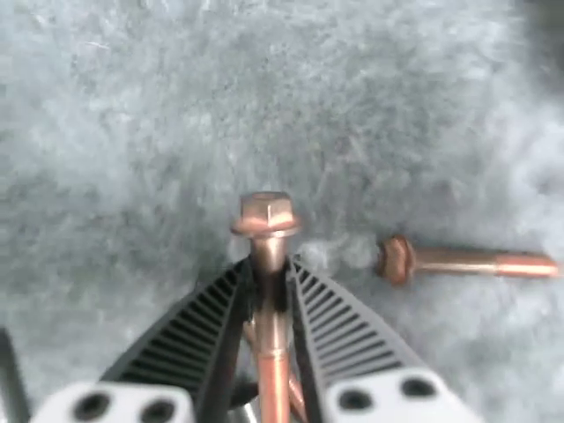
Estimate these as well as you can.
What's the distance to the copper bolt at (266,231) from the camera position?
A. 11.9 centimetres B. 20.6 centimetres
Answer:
A. 11.9 centimetres
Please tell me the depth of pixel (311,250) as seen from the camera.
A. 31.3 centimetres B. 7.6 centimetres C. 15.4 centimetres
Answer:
C. 15.4 centimetres
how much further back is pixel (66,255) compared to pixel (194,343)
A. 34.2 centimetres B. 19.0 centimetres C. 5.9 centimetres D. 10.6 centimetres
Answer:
C. 5.9 centimetres
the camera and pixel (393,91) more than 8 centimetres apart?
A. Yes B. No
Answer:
A. Yes
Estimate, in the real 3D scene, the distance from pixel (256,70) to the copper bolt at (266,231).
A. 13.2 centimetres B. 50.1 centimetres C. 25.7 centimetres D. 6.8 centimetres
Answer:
D. 6.8 centimetres
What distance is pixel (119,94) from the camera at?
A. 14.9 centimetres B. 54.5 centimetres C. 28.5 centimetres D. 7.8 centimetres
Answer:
A. 14.9 centimetres
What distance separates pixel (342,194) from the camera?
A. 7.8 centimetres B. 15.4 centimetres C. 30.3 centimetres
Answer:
B. 15.4 centimetres
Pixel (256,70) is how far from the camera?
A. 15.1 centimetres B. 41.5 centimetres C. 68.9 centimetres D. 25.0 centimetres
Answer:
A. 15.1 centimetres
